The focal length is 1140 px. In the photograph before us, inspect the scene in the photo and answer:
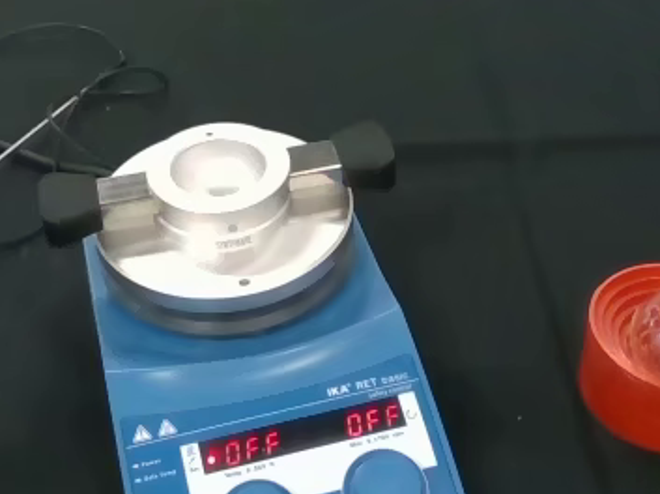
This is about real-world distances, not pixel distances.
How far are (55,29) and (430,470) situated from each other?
0.545 m

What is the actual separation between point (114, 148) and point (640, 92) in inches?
15.42

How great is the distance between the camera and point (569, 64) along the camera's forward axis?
34.87 inches

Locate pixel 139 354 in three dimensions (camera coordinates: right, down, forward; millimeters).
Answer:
(-98, 55, 590)

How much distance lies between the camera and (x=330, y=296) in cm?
61.4

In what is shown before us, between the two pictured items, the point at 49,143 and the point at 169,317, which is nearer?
the point at 169,317

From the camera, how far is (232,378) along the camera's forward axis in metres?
0.581

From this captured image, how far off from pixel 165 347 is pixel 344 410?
9.9 centimetres

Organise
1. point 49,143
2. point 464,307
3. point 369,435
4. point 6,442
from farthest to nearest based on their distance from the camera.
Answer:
point 49,143
point 464,307
point 6,442
point 369,435

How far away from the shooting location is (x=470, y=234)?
2.433ft

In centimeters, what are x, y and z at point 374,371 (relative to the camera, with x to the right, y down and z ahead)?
(2.3, 6.4, 58.6)

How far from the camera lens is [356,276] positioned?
0.630 metres

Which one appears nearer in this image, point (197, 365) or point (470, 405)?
point (197, 365)

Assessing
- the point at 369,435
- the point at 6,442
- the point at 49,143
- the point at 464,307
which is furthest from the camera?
the point at 49,143

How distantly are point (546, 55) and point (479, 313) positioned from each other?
0.291 m

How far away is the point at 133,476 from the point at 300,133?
0.344m

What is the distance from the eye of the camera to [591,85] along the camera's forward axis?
0.864 m

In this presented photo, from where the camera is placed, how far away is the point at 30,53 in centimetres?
90.5

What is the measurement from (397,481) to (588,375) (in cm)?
14.1

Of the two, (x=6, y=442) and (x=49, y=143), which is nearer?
(x=6, y=442)

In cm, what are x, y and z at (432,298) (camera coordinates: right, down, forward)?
(6.3, 3.1, 70.0)

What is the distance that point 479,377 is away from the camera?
0.653 meters

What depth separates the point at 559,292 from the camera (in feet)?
2.306
